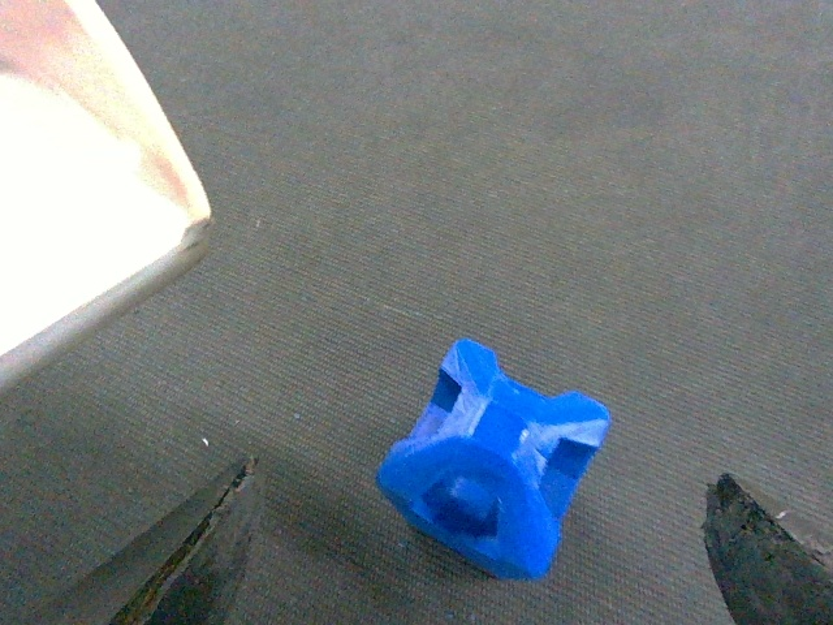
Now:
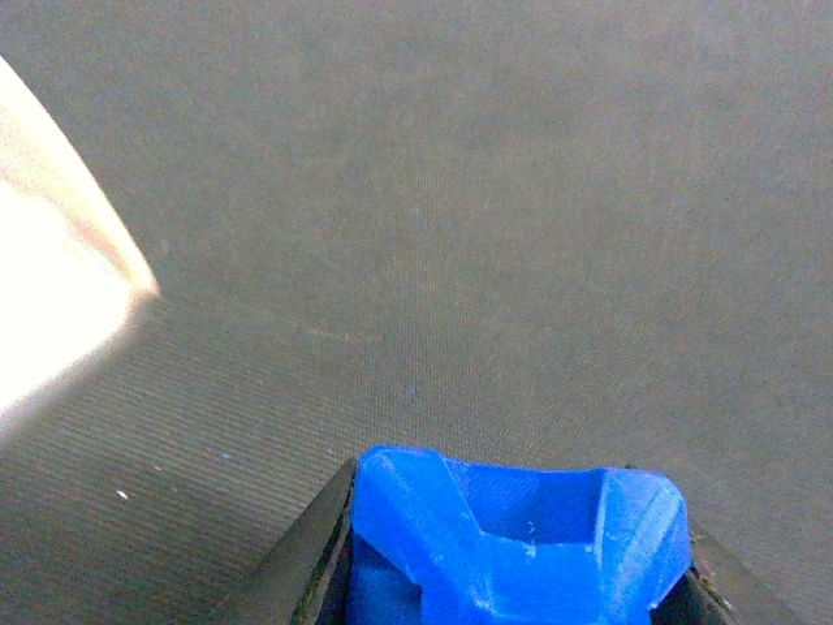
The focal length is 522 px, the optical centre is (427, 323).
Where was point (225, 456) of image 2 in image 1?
[296, 416]
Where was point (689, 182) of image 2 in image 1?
[796, 173]
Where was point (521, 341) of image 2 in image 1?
[593, 329]
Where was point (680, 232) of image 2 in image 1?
[781, 225]
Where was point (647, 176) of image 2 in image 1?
[747, 165]
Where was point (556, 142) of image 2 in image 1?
[646, 130]
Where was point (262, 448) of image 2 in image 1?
[330, 412]
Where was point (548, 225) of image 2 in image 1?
[631, 214]
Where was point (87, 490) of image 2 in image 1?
[175, 435]
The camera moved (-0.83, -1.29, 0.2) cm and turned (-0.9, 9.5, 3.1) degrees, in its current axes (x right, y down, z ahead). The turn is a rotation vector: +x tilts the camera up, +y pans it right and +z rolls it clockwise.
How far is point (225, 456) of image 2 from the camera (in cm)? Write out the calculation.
Same point in image 1: (296, 416)
Lens distortion: small
Without the rotation = (296, 416) rotated by (0.9, -9.5, -3.1) degrees = (205, 422)
Parallax in y = 422 - 456 = -34 px
Pixels from centre = 422 - 323 = 99 px
Depth = (focal length * move down - pixels from centre * move ahead) / parallax = (522 * (-1.29) - 99 * 0.2) / (-34) = (-673.38 - 19.8) / (-34) = -693.18 / (-34) = 20.4 cm
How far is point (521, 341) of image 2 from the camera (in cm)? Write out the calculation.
Same point in image 1: (593, 329)
Lens distortion: small
Without the rotation = (593, 329) rotated by (0.9, -9.5, -3.1) degrees = (502, 314)
Parallax in y = 314 - 341 = -27 px
Pixels from centre = 314 - 323 = -9 px
Depth = (focal length * move down - pixels from centre * move ahead) / parallax = (522 * (-1.29) - (-9) * 0.2) / (-27) = (-673.38 - (-1.8)) / (-27) = -671.58 / (-27) = 24.9 cm
